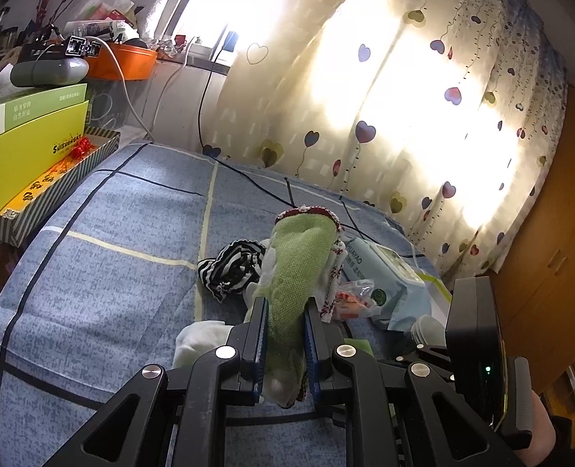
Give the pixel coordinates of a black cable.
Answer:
(240, 172)

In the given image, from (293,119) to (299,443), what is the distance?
23.35 inches

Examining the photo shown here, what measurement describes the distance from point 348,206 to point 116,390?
0.62 meters

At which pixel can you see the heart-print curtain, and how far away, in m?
(403, 116), 0.608 m

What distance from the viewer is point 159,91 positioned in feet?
1.62

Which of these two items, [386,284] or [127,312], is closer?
[127,312]

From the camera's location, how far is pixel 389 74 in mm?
544

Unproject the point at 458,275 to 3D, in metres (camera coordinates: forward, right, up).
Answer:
(0.938, 0.816, -0.192)

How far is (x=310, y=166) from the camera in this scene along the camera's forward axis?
24.61 inches

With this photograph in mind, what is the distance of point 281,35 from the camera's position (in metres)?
0.38

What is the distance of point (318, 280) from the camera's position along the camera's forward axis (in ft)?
0.42

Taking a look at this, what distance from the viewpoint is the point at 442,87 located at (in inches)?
21.80

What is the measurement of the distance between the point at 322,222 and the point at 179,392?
4.35 inches

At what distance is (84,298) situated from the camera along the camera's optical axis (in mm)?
144

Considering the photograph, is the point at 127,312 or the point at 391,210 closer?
the point at 127,312

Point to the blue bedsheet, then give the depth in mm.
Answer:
(106, 254), 190 mm

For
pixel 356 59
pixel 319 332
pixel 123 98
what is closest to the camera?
pixel 319 332

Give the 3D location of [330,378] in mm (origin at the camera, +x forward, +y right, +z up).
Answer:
(70, 15, -48)

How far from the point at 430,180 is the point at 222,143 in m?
0.65

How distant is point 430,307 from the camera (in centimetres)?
29.7
